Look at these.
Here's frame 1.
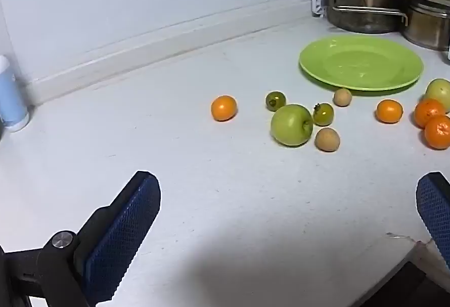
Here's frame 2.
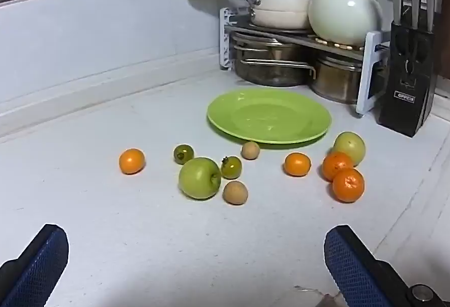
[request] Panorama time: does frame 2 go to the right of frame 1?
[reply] yes
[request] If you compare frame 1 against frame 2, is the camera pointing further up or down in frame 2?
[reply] up
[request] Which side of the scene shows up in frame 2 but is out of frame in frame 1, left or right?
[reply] right
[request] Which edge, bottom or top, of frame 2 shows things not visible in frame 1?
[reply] top
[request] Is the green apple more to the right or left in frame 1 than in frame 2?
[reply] right
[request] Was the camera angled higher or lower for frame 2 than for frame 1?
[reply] higher
